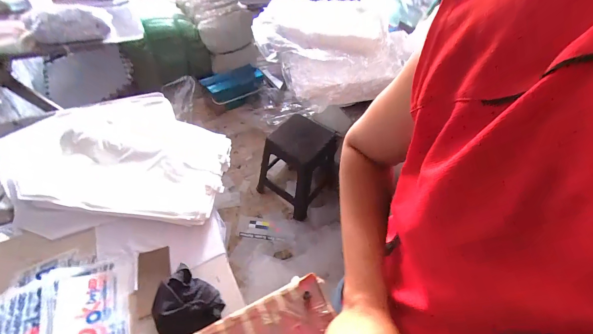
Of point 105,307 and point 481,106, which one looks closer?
point 481,106

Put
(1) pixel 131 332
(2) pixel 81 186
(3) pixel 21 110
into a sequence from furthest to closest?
(3) pixel 21 110 → (2) pixel 81 186 → (1) pixel 131 332

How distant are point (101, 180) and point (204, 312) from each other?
442mm

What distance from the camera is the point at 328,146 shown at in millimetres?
1382

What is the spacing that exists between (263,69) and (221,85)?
0.571 metres

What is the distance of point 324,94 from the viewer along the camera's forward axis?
3.248 feet

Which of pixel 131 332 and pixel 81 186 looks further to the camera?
pixel 81 186

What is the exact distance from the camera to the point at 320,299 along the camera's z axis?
17.70 inches

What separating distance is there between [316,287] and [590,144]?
406 millimetres

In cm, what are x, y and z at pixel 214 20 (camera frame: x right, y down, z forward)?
(-56.9, -101.9, 186.2)

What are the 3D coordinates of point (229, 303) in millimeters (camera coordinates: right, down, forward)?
(-147, 300, 588)

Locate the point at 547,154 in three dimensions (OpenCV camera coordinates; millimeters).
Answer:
(147, -7, 157)

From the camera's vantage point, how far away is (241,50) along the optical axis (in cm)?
225.3

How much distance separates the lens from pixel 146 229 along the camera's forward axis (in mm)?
643

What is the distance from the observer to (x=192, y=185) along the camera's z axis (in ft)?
2.386

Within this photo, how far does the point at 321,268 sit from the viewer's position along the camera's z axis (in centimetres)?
140.0

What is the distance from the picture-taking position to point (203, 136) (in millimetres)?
916

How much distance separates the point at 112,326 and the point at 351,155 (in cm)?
56.6

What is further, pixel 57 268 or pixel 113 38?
pixel 113 38

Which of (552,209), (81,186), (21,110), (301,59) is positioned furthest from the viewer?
(21,110)

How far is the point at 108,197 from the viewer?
0.662 metres

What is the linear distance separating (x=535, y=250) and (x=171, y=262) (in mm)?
641

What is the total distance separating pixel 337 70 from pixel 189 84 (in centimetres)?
139.9
